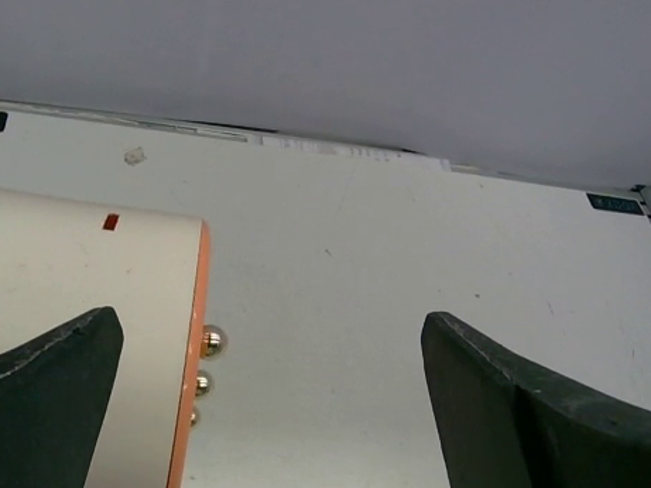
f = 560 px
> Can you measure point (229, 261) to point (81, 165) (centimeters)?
I'd say 21.2 cm.
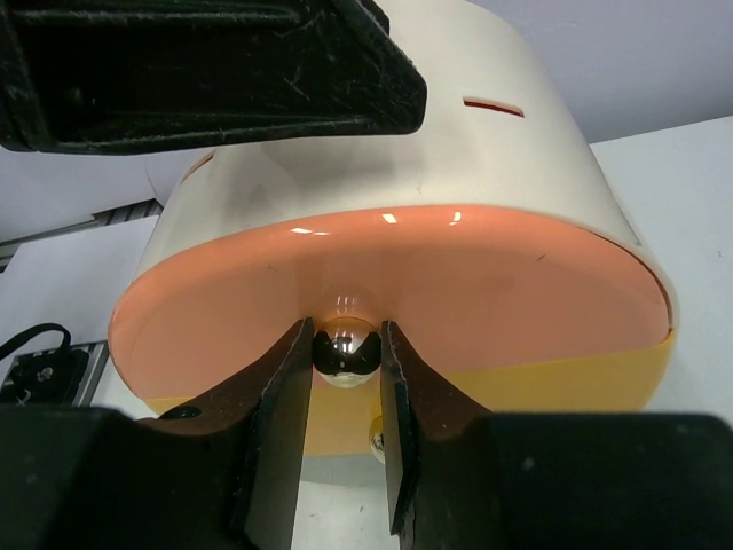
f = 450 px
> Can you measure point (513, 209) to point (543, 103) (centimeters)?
I'd say 7.9 cm.
